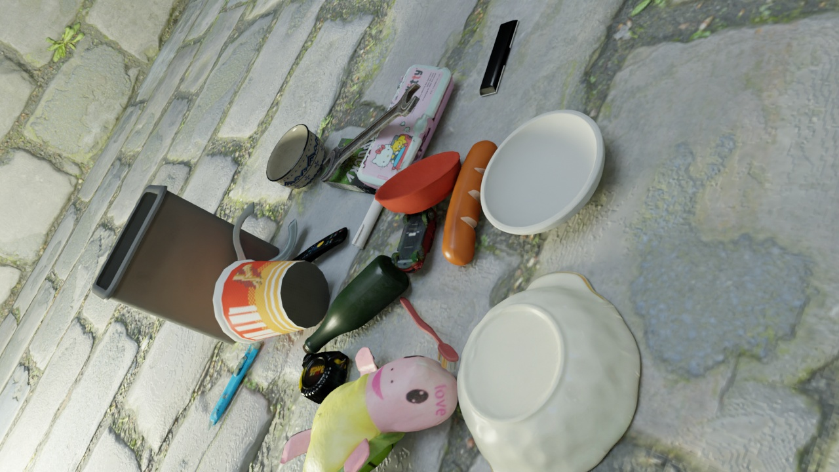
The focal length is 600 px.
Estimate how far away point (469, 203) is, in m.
0.704
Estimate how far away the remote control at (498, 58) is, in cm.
83.7
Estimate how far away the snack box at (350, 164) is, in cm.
95.0
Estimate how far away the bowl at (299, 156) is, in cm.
106.6
